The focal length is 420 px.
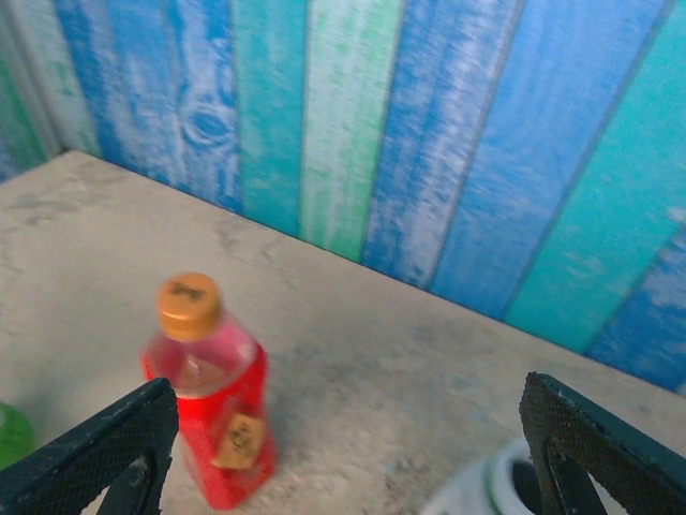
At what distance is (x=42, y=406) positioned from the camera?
0.372 meters

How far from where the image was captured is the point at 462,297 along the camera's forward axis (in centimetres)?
51.4

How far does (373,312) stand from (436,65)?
263 mm

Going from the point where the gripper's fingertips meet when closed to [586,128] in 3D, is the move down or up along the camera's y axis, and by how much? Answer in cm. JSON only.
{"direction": "up", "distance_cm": 13.9}

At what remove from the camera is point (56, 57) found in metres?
0.602

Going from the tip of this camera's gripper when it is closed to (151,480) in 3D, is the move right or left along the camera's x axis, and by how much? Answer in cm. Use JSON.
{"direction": "left", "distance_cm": 4.0}

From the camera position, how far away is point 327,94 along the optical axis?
1.458 ft

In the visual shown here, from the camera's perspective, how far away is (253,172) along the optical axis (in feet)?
1.829

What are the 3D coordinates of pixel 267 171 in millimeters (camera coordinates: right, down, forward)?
(-98, -109, 545)

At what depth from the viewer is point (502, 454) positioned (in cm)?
18.2

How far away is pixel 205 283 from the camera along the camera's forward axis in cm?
20.5

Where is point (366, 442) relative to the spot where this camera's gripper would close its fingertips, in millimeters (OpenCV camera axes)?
(19, 134, 277)

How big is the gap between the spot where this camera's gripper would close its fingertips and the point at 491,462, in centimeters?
12.7

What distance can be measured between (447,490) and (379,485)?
0.149m

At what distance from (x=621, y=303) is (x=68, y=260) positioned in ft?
2.036

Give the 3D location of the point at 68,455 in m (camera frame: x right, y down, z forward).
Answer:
(-0.041, 0.030, 0.062)

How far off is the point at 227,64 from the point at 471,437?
46.9cm

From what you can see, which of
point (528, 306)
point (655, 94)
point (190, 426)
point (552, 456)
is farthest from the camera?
point (528, 306)

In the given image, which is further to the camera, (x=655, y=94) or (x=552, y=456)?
(x=655, y=94)

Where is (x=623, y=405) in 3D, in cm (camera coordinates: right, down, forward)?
(28.3, 15.1, 41.9)

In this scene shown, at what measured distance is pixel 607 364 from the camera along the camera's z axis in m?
0.471

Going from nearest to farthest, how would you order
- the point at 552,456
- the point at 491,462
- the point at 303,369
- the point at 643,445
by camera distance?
the point at 643,445 → the point at 552,456 → the point at 491,462 → the point at 303,369

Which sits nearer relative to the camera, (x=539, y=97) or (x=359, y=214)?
(x=539, y=97)

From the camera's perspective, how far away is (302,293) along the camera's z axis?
494 millimetres

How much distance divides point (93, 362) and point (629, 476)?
1.493 ft

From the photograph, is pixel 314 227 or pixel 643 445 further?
pixel 314 227

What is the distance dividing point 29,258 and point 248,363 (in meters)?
0.427
